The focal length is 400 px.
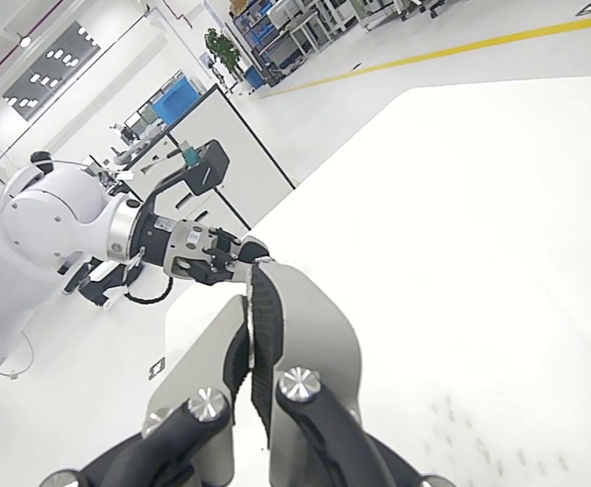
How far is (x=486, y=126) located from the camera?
0.504 meters

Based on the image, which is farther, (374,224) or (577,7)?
(577,7)

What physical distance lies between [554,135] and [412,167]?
0.159 m

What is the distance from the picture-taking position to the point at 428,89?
2.310ft

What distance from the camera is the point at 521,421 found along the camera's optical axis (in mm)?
226

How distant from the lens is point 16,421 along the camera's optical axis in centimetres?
287.8

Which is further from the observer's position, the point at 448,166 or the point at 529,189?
the point at 448,166

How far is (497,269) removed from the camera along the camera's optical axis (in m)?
0.325

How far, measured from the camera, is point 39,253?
0.394 m

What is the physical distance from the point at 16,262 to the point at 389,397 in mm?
407

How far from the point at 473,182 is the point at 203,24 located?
672.1cm

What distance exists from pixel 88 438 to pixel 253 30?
5.425 m

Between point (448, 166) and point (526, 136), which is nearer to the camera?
point (526, 136)

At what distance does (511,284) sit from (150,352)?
254.1 cm

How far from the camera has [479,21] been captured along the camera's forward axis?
330.7 cm

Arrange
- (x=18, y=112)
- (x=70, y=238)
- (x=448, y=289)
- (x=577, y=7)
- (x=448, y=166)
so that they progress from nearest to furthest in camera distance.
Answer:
(x=448, y=289) < (x=70, y=238) < (x=448, y=166) < (x=577, y=7) < (x=18, y=112)

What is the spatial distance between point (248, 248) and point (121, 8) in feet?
22.874

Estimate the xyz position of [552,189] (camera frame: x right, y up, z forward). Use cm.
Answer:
(20.8, 4.3, 35.7)

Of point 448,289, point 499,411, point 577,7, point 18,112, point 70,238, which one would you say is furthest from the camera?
point 18,112

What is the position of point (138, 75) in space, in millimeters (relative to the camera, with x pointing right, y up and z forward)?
(-2324, 2561, 5951)

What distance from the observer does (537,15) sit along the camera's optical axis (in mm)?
2665

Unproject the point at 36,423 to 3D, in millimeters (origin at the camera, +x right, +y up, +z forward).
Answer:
(-1982, -1377, 2645)

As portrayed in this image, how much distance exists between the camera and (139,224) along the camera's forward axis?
1.355ft
